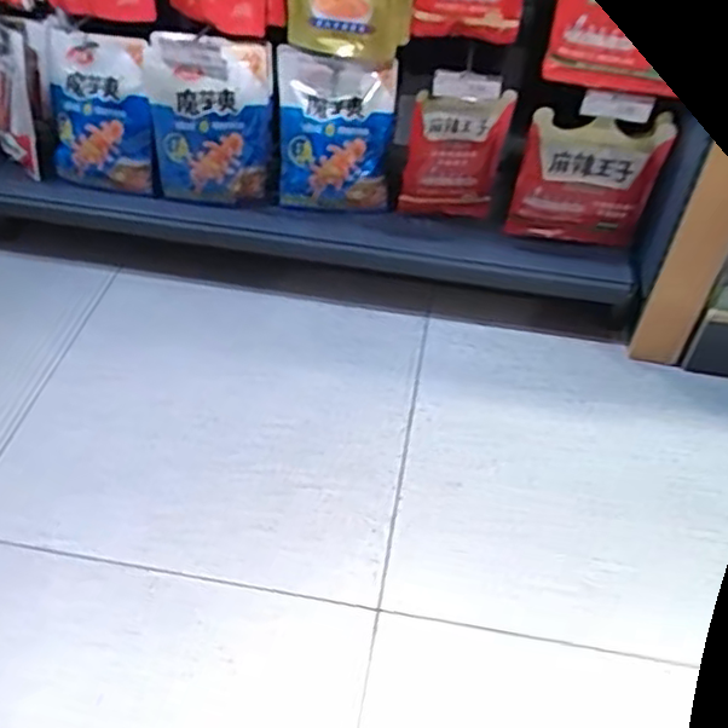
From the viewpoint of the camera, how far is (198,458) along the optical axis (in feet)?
3.727

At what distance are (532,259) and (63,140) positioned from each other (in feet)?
2.774

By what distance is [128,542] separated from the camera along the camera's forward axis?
1.025 meters

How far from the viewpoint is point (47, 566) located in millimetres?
1006

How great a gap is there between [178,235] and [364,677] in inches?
32.57

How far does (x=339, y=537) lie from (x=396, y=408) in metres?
0.269

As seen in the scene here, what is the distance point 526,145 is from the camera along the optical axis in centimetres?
127.5

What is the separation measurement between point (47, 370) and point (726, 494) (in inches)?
43.52

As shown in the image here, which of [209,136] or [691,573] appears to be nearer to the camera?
[691,573]

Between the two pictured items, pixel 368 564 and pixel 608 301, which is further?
pixel 608 301

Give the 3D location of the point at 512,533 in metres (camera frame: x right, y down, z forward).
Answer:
(0.211, 0.241, 1.082)

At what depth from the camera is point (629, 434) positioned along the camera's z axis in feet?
3.937

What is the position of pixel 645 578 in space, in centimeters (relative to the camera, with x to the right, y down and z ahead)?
(38.3, 29.3, 103.8)

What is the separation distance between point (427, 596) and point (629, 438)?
43.3 centimetres

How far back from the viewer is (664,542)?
3.527 feet

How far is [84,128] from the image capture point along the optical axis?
4.344 feet

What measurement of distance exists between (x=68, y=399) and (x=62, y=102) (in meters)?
0.520

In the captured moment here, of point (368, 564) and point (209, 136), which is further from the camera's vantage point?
point (209, 136)

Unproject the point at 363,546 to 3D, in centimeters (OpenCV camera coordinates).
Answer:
(-0.1, 24.9, 104.3)

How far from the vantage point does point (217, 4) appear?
124.4 centimetres

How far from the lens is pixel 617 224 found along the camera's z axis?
1.280 meters
